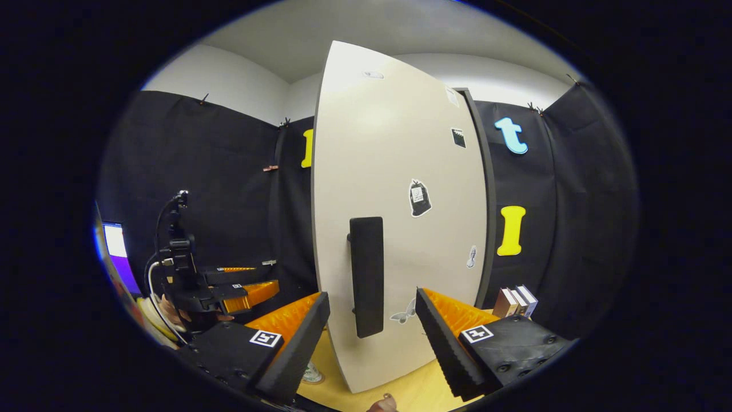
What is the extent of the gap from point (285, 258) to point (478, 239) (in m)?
0.969

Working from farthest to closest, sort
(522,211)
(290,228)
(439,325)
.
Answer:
(290,228) > (522,211) > (439,325)

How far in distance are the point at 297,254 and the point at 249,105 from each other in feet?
4.192

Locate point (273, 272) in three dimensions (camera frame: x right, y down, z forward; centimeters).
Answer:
(-52.8, 39.6, 87.7)

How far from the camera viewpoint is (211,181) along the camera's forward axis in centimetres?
66.4

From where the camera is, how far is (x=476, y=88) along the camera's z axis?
0.703 meters

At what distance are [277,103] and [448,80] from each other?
1.353 metres

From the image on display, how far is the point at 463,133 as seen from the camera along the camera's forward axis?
263mm

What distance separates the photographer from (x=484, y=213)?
0.284 metres

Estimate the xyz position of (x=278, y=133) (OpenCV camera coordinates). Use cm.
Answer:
(-65.1, -64.3, 112.6)

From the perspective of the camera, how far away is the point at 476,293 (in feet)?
0.930

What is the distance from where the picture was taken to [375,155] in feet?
0.561

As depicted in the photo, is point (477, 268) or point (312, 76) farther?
point (312, 76)

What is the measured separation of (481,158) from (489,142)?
0.519 meters

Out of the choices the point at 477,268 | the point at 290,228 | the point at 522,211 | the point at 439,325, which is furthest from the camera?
the point at 290,228

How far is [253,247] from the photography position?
81.1 centimetres

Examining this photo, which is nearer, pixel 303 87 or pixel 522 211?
pixel 522 211

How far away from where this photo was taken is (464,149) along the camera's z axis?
25.7 cm

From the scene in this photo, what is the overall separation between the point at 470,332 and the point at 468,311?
3.2cm

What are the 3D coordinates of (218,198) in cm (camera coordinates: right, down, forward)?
(-73.7, -6.5, 68.3)

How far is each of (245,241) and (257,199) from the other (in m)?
0.276

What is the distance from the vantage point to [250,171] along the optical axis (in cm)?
89.2

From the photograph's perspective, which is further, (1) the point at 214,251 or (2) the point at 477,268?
(1) the point at 214,251
